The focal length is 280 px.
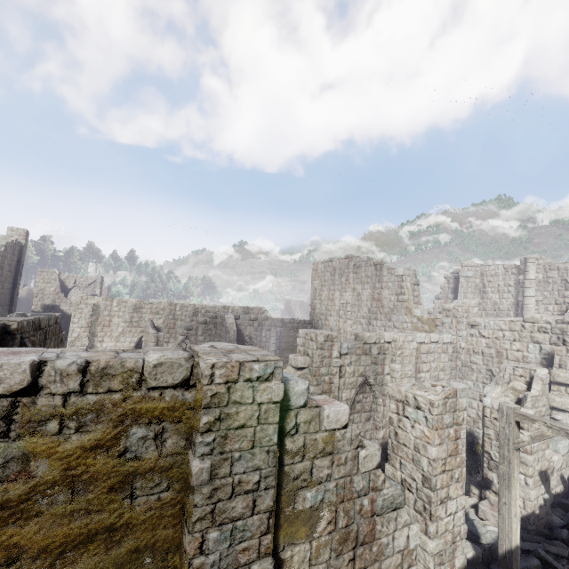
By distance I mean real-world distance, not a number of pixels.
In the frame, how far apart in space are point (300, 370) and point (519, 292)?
66.6 feet

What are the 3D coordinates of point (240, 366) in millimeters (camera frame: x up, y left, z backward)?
(-1248, 668, -4316)

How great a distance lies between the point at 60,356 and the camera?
12.3 ft

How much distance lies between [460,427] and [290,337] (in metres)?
20.5

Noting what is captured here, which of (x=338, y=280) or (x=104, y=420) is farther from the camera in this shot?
(x=338, y=280)

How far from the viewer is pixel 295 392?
510 centimetres

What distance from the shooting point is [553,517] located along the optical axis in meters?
9.06

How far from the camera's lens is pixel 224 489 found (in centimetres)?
413

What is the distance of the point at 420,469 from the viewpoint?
21.9 ft

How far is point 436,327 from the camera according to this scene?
17.4 meters

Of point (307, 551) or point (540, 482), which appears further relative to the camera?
point (540, 482)

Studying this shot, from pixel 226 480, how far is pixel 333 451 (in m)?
2.25

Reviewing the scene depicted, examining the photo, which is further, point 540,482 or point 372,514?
point 540,482

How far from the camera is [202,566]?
3.95 meters

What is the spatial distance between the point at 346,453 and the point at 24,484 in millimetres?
4966

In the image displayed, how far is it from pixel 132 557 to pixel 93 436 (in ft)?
5.74

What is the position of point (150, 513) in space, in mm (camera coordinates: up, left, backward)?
(-3157, 1845, -3924)

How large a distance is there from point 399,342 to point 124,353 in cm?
1198

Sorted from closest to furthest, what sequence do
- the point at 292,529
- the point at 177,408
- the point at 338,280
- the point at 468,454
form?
the point at 177,408, the point at 292,529, the point at 468,454, the point at 338,280

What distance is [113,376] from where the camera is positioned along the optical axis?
3.79m

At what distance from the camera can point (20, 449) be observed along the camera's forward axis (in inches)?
131

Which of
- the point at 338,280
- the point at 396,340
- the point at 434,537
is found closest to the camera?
the point at 434,537

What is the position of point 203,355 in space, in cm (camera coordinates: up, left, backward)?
(-109, 125, -439)
